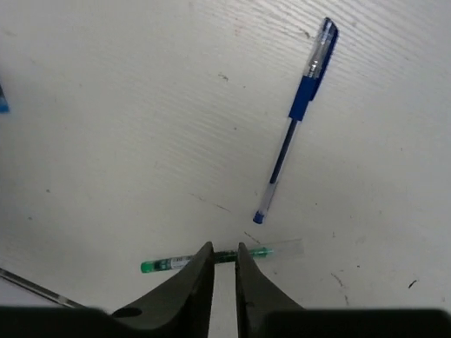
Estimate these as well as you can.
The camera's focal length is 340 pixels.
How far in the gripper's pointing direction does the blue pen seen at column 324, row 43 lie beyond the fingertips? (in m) Something like 0.141 metres.
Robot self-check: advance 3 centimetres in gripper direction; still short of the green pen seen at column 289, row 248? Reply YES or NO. YES.
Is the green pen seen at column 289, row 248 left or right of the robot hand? Right, judging by the image.
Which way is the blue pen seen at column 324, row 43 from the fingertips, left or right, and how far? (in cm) Roughly 6.1 centimetres to the right for the blue pen seen at column 324, row 43.
